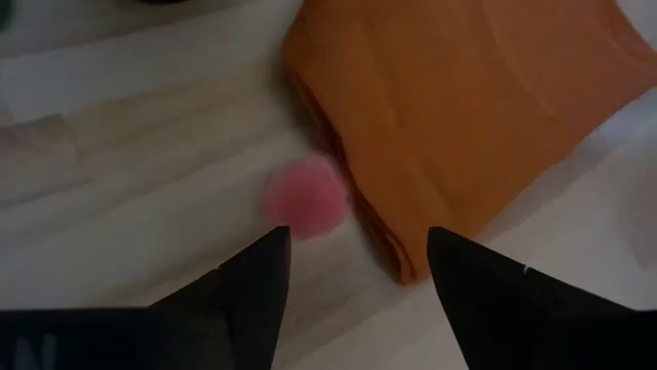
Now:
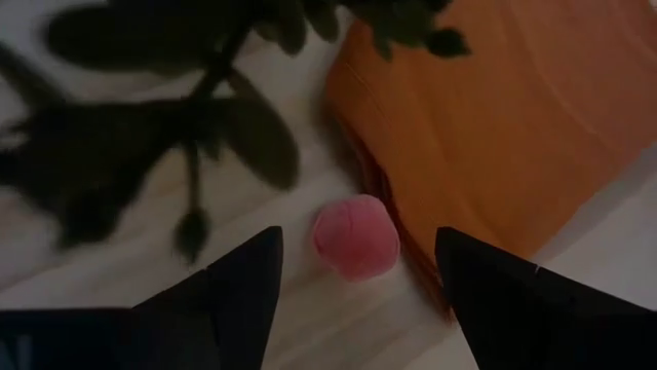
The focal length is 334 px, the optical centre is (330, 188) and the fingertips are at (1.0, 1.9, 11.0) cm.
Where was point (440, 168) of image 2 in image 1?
[395, 134]
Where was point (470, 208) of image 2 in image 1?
[423, 174]
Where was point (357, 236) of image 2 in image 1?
[311, 197]
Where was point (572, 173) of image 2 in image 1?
[525, 147]
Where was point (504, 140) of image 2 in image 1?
[459, 112]
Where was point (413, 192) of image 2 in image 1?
[366, 154]
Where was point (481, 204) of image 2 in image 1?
[434, 171]
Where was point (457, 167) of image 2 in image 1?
[411, 134]
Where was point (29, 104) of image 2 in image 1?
out of view
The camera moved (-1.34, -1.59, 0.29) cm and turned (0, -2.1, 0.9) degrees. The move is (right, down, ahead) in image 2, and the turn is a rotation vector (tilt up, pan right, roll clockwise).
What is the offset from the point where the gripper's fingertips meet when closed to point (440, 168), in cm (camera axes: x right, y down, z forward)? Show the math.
Same point in image 1: (395, 134)
Lens distortion: small
Without the rotation = (395, 134) rotated by (0, 2.1, -0.9) degrees = (407, 132)
Parallax in y = 132 - 168 = -36 px
Pixels from centre = 132 - 188 = -56 px
Depth = (focal length × move down - pixels from centre × move ahead) / parallax = (334 × (-1.59) - (-56) × 0.29) / (-36) = (-531.06 - (-16.24)) / (-36) = -514.82 / (-36) = 14.3 cm
Right of the camera = (x - centre x) × depth / focal length = (440 - 330) × 14.3 / 334 = 4.7 cm
Down from the camera = (y - centre y) × depth / focal length = (168 - 188) × 14.3 / 334 = -0.9 cm
From the fingertips = (right, down, depth) - fingertips = (4.7, -0.9, 14.3) - (1.0, 1.9, 11.0) = (3.7, -2.8, 3.3) cm
Between the fingers? no
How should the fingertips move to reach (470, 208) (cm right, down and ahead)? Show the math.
Same point in image 1: (423, 174)
Lens distortion: small
Without the rotation = (423, 174) rotated by (0, 2.1, -0.9) degrees = (436, 172)
Parallax in y = 172 - 208 = -36 px
Pixels from centre = 172 - 188 = -16 px
Depth = (focal length × move down - pixels from centre × move ahead) / parallax = (334 × (-1.59) - (-16) × 0.29) / (-36) = (-531.06 - (-4.64)) / (-36) = -526.42 / (-36) = 14.6 cm
Right of the camera = (x - centre x) × depth / focal length = (470 - 330) × 14.6 / 334 = 6.1 cm
Down from the camera = (y - centre y) × depth / focal length = (208 - 188) × 14.6 / 334 = 0.9 cm
From the fingertips = (right, down, depth) - fingertips = (6.1, 0.9, 14.6) - (1.0, 1.9, 11.0) = (5.1, -1.0, 3.6) cm
Between the fingers? no
